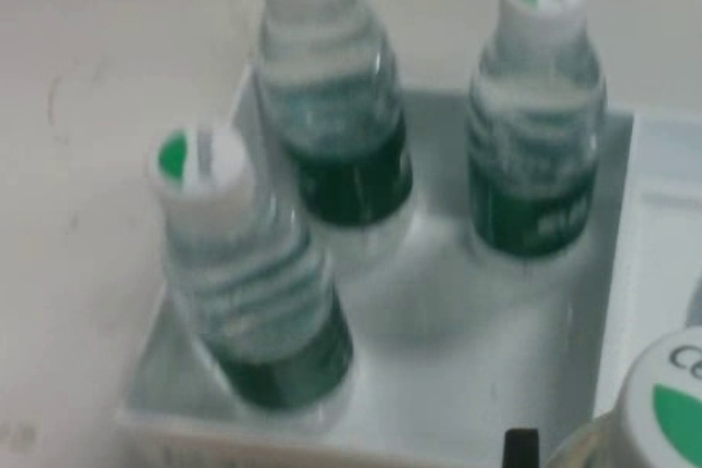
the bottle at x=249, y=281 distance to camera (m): 0.337
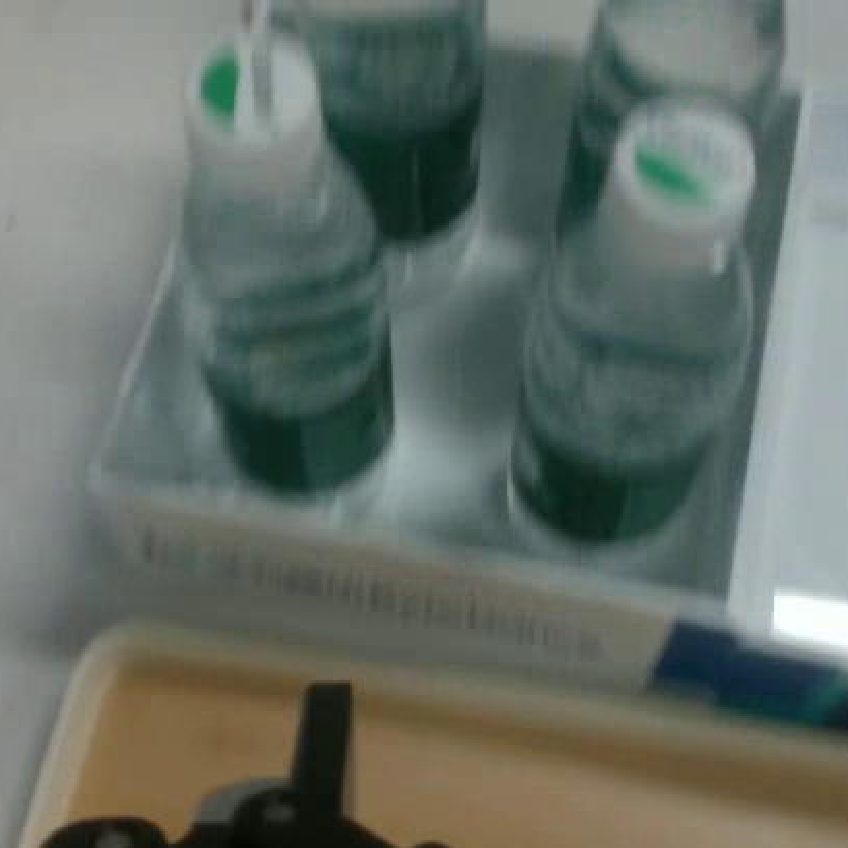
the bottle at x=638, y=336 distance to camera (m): 0.310
